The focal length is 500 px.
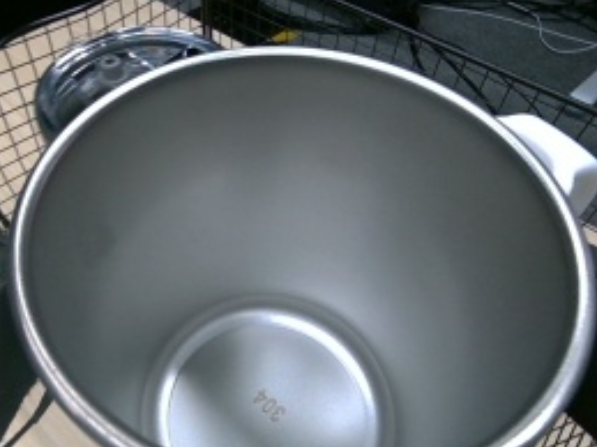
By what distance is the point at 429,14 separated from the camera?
6.116 ft

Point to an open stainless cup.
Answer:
(303, 273)

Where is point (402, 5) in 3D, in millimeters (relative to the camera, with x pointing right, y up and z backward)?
(317, 678, -1592)

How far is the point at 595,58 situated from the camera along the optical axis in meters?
1.76

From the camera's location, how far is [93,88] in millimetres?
200

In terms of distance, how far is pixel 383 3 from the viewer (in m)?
1.56

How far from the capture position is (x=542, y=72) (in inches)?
66.65

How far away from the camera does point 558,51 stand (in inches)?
69.89

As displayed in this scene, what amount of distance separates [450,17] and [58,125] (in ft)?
6.31

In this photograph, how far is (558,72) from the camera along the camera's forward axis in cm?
169.9

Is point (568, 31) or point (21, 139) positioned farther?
point (568, 31)

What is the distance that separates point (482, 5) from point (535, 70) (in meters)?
0.40

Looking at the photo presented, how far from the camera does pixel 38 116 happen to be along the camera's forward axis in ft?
0.62

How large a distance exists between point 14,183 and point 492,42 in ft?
5.74

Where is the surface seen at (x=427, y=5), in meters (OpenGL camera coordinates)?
(0.470, 0.806, -1.902)

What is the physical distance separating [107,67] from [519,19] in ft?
6.58
